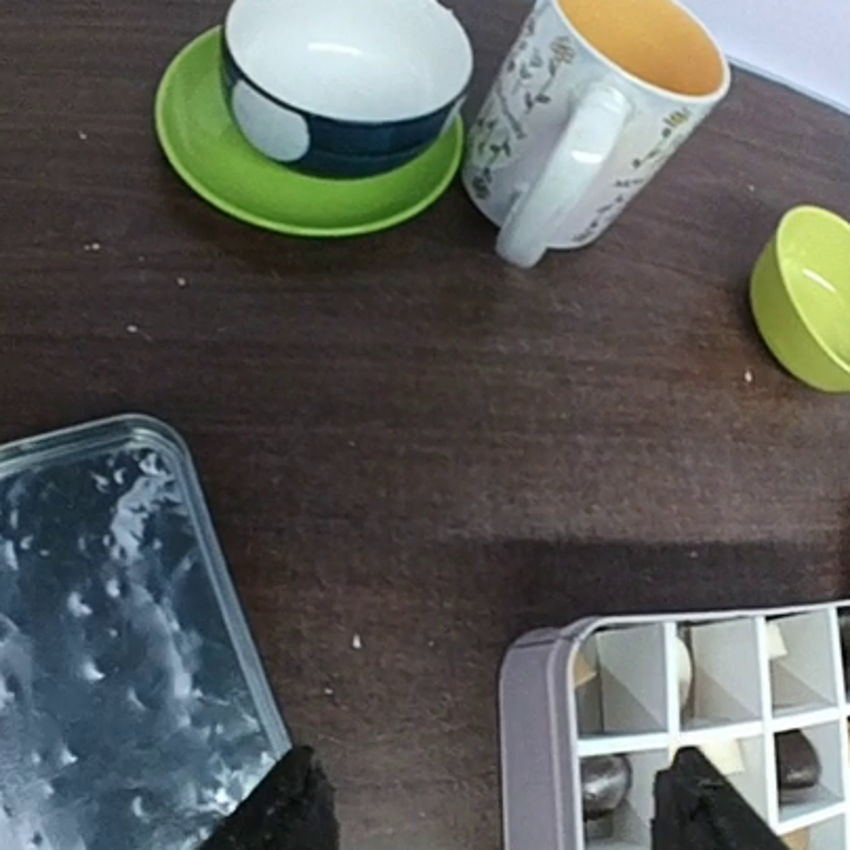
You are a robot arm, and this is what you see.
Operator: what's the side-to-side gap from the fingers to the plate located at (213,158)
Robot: 12.7 cm left
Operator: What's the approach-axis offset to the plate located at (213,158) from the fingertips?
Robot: 24.8 cm
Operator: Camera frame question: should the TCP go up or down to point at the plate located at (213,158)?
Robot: up
